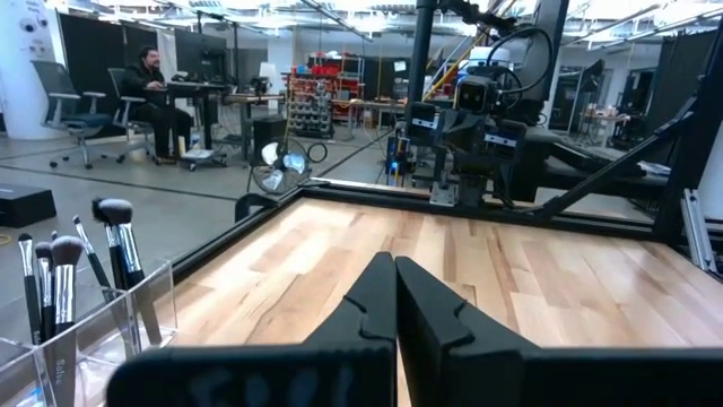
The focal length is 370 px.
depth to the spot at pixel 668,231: 0.53 metres.
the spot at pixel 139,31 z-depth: 3.48 metres.
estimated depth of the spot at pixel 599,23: 2.96 metres.
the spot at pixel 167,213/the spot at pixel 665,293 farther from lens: The spot at pixel 167,213.
